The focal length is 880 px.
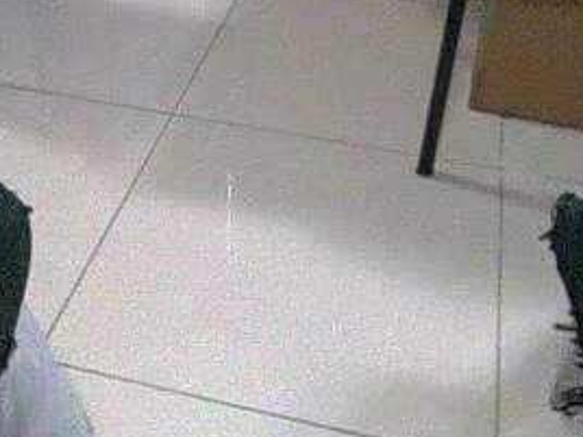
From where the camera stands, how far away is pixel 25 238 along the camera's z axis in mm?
99

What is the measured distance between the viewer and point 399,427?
3.433ft

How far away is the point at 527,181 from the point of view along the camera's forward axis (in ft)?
4.534

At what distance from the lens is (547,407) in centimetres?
107.6

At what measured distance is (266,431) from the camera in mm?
1030

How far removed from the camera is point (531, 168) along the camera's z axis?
1405 mm

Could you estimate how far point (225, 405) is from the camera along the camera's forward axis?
1.051 metres
